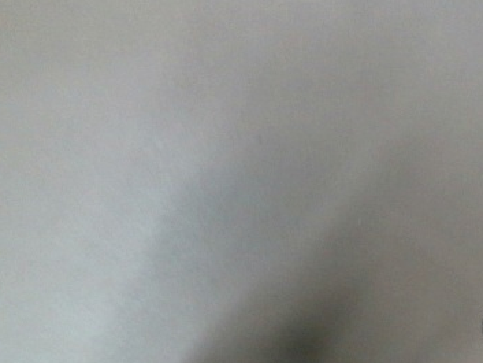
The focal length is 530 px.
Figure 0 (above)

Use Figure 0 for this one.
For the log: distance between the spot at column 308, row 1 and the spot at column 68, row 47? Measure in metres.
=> 0.145 m.
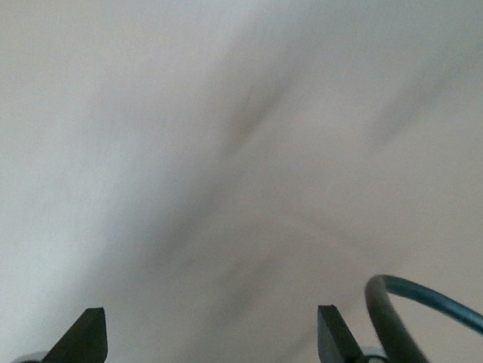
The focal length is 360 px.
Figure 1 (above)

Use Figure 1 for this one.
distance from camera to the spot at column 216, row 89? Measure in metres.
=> 0.222 m.
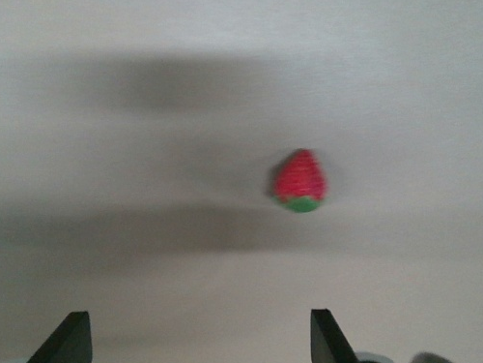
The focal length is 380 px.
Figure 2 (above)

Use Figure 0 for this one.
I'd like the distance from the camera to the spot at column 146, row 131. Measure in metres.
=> 0.343 m.
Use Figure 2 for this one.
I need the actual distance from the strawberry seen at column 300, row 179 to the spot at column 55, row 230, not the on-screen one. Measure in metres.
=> 0.167 m.
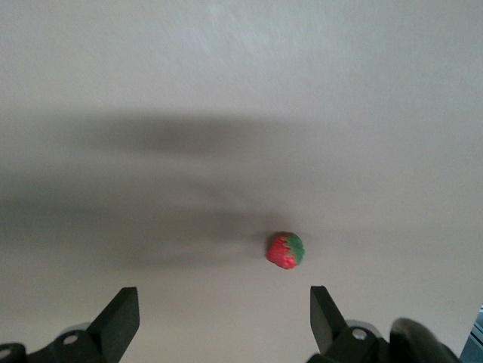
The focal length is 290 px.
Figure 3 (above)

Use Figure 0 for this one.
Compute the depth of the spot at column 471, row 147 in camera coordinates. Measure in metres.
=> 0.316 m.
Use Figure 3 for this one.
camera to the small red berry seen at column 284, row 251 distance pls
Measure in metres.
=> 0.269 m.
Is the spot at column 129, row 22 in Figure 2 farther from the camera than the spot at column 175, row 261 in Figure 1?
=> No.
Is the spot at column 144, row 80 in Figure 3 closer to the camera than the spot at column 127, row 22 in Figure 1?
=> No.
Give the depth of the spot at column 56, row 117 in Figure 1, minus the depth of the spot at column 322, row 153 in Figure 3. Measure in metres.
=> -0.039 m.
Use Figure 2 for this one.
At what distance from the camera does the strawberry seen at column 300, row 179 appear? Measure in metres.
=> 0.222 m.
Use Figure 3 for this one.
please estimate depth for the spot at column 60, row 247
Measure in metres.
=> 0.282 m.
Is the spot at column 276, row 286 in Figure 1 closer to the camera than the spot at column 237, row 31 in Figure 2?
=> No.
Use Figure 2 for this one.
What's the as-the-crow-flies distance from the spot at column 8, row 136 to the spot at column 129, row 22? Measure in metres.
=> 0.106 m.
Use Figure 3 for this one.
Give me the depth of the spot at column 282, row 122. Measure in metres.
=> 0.254 m.
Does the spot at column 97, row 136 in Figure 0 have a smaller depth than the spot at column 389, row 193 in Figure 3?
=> No.
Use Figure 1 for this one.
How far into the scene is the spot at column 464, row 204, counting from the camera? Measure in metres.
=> 0.254 m.
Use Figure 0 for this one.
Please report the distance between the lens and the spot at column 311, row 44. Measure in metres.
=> 0.308 m.
